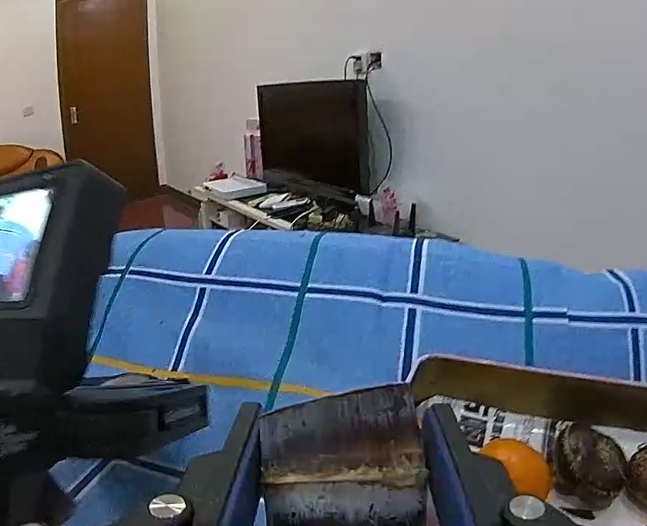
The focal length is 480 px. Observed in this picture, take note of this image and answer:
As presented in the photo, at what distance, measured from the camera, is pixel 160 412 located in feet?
0.487

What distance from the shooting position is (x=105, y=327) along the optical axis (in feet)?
1.133

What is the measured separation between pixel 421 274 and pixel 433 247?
2.8cm

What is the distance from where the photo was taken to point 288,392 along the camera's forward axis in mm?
279

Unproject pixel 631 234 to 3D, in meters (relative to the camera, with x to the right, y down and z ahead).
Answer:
(0.822, -0.091, 1.079)

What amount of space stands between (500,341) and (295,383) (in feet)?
0.435

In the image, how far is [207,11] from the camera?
290.2 centimetres

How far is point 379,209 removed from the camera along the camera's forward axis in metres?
1.658

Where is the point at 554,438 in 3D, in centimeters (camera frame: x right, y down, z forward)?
(12.5, 9.4, 22.1)

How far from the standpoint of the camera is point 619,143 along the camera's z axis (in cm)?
105.0

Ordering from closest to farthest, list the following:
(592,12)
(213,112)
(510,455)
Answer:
(510,455) < (592,12) < (213,112)

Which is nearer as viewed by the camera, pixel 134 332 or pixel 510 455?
pixel 510 455

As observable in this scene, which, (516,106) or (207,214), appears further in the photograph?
(207,214)

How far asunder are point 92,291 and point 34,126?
443.9 cm

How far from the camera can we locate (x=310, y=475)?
0.299 ft

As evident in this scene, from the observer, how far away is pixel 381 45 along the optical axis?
1698 mm

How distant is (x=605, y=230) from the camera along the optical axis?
45.10 inches

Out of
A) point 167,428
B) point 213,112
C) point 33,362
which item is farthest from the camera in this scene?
point 213,112

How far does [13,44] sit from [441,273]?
4514 millimetres

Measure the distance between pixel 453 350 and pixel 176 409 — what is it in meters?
0.186

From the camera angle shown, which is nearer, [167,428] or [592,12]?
[167,428]

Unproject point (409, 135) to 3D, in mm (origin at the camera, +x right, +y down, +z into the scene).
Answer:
(315, -475, 1692)

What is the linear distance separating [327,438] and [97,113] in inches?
179.35
